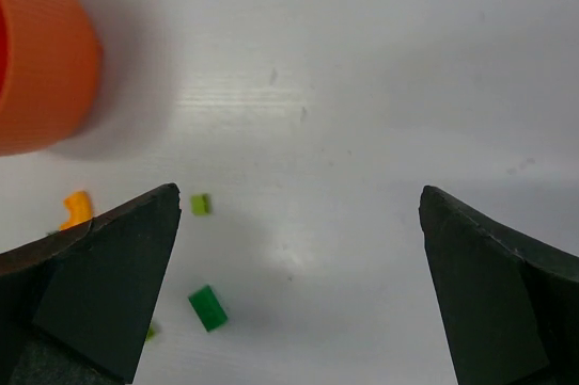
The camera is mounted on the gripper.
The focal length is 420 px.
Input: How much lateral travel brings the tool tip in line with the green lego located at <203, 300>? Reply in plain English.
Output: Around 8.1 cm left.
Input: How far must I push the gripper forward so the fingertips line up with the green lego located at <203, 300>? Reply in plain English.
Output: 3.3 cm ahead.
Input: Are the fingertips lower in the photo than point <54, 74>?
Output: Yes.
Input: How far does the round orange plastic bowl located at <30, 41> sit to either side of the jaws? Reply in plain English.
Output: Approximately 17.3 cm left.
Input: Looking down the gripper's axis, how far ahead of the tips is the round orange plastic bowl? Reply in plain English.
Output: Looks like 13.4 cm.
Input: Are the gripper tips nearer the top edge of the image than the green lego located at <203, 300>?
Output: Yes.
